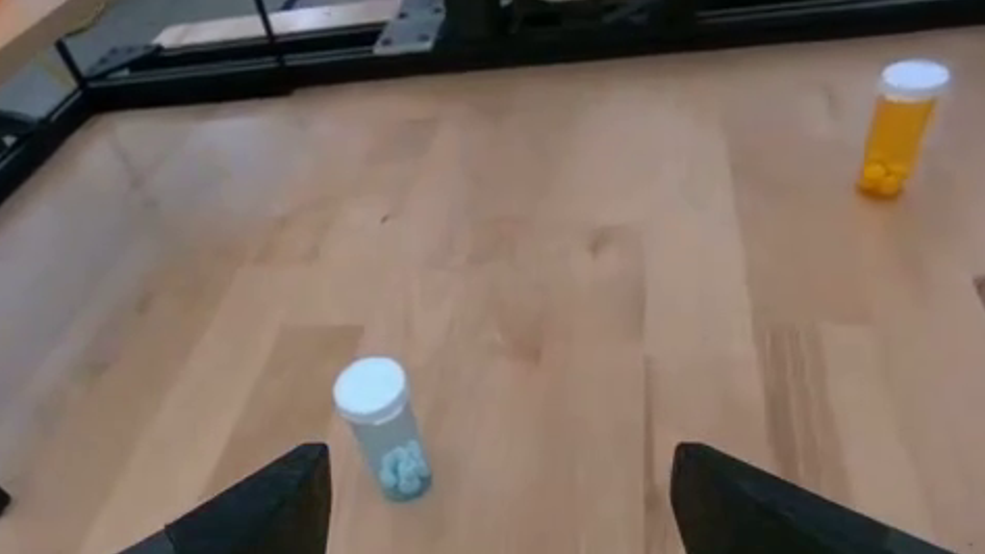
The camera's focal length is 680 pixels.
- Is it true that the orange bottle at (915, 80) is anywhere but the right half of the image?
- No
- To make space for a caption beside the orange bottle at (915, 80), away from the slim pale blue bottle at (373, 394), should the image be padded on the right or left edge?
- Right
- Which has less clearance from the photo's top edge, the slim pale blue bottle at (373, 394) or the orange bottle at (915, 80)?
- The orange bottle
